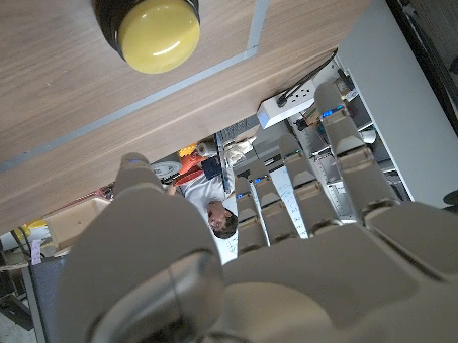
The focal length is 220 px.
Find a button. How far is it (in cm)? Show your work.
Pixel: (149, 28)
Endpoints: (102, 32), (199, 32)
Apparent size = 199 − 102 = 97 px
Physical size ≈ 8.0 cm
Depth = focal length × physical size ÷ apparent size = 220 × 8.0 ÷ 97 = 18.1 cm
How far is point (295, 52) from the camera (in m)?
0.396
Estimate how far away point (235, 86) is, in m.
0.405
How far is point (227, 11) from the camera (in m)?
0.241
